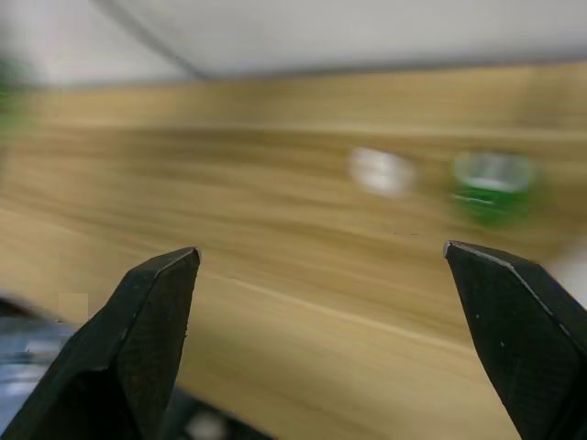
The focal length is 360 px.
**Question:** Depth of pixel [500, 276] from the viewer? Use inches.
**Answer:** The camera is 3.0 in from pixel [500, 276].

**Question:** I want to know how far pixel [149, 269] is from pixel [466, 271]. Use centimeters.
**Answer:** Roughly 7.8 cm in a straight line.

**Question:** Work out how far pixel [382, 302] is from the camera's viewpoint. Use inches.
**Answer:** Around 10.6 in.

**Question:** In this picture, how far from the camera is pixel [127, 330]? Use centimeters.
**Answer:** 6.1 cm from the camera.

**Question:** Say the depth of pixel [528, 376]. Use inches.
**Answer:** It's roughly 2.6 in from the lens.

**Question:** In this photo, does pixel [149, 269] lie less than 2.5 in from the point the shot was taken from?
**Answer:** no

